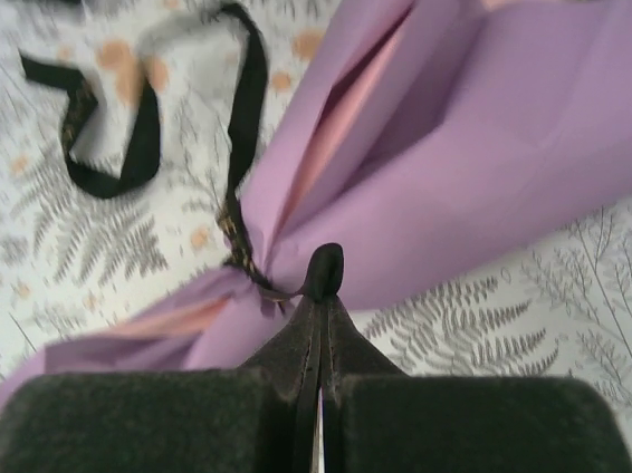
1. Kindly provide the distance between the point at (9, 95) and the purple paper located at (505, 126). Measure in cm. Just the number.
40.7
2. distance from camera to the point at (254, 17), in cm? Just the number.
36.1
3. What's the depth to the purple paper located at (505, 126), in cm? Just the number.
22.6
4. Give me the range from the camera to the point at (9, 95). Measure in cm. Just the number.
39.1
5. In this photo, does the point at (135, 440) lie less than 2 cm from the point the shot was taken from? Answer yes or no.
no
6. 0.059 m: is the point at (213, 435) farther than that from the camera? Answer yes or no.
no
